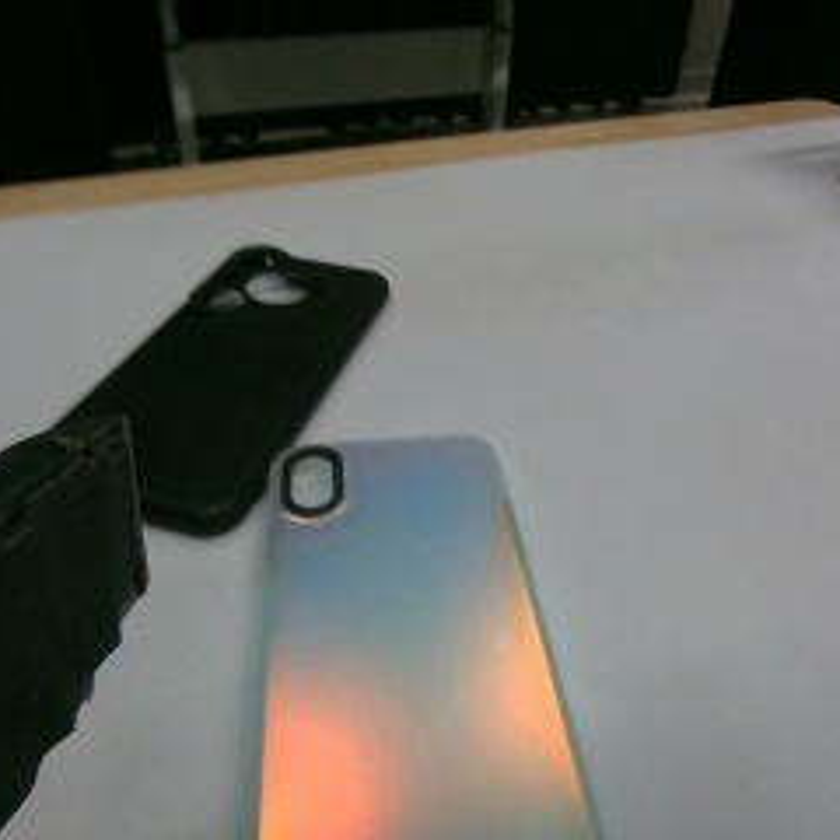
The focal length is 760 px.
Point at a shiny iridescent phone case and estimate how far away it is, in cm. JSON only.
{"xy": [421, 750], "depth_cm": 18.2}
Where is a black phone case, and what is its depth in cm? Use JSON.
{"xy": [218, 386], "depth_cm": 27.3}
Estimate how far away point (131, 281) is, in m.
0.35
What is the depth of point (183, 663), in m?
0.20
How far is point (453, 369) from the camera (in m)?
0.31
